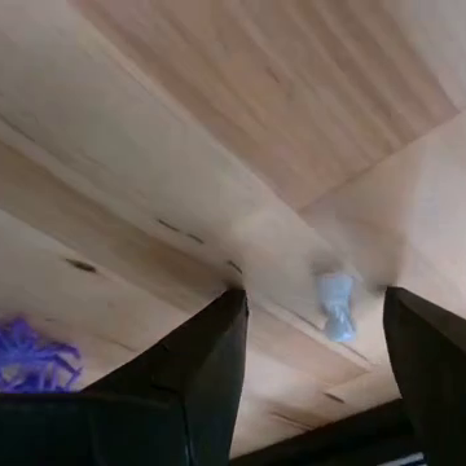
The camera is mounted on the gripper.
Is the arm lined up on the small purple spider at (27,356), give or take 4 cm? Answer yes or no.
no
